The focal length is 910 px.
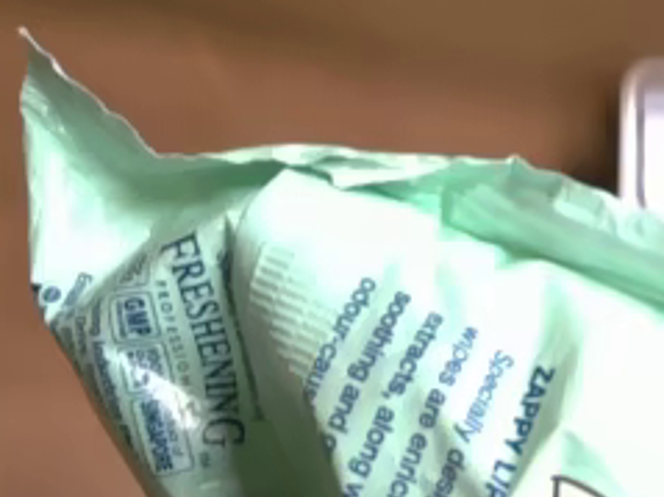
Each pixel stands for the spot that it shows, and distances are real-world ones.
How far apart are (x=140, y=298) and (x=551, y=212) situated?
0.138ft

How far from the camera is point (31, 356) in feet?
1.57

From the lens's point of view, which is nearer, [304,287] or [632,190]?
[304,287]

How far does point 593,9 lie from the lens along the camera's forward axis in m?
0.59

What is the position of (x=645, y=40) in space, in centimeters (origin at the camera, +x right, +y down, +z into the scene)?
(21.4, -14.1, 61.4)

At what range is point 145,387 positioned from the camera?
3.08 inches

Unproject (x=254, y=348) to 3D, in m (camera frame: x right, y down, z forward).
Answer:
(-0.006, 0.008, 0.076)

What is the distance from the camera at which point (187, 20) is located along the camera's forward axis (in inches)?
23.53

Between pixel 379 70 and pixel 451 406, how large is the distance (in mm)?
560

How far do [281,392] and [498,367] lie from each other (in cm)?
1.8

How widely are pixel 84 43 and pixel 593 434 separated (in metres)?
0.55

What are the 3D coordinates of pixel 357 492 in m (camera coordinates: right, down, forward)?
(0.002, 0.019, 0.070)

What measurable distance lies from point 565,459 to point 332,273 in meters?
0.03

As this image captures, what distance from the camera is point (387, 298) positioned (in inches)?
2.93

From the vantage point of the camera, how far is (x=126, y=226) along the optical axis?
8.6 cm

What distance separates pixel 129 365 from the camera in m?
0.08

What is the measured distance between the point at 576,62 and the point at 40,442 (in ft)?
1.43

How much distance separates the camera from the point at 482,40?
2.062ft

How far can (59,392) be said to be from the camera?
47.5 centimetres
